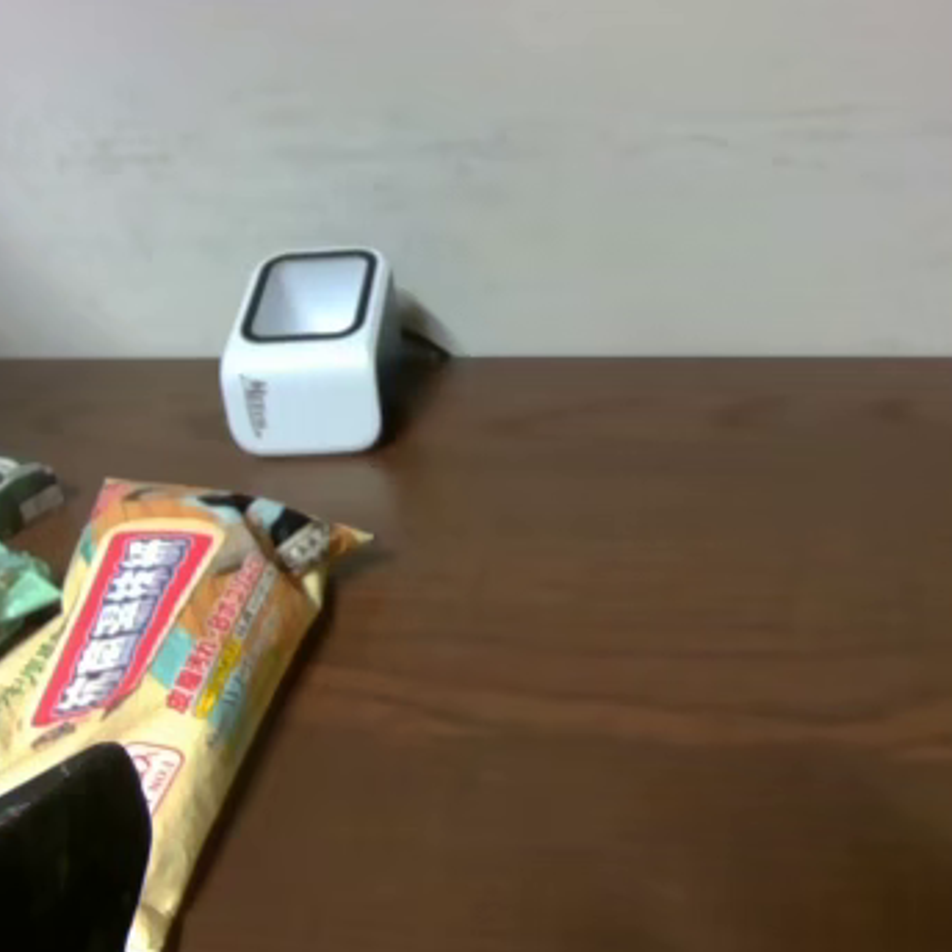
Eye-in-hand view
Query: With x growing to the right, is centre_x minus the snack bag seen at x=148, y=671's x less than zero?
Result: no
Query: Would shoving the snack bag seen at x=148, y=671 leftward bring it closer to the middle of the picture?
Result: no
